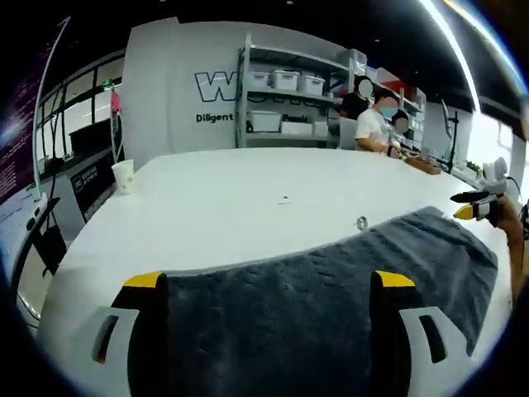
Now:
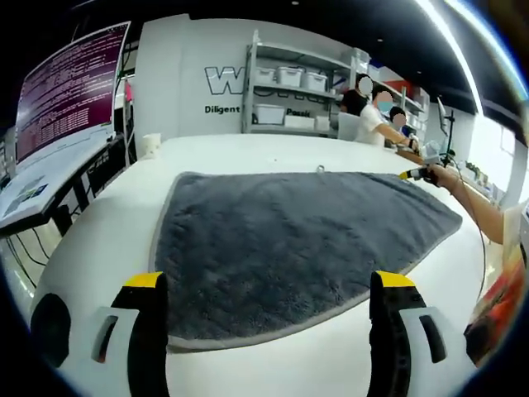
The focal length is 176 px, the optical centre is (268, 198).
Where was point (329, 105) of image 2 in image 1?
[326, 109]
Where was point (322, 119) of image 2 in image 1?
[320, 124]
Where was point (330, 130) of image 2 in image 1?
[328, 135]
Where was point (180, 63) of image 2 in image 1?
[169, 69]
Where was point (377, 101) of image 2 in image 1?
[379, 105]
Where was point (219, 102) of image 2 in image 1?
[211, 110]
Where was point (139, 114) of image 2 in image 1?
[127, 125]
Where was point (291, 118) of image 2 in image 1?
[288, 125]
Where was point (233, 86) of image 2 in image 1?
[225, 92]
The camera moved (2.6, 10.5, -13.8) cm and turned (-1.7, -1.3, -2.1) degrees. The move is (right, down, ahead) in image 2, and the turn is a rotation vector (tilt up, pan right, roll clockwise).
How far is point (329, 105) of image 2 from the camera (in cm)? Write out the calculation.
Match in image 1: (326, 109)
Lens distortion: too large to triangulate
Depth ≈ 271.0 cm
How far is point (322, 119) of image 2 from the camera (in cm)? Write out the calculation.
Match in image 1: (320, 124)
Lens distortion: too large to triangulate
Depth ≈ 246.7 cm
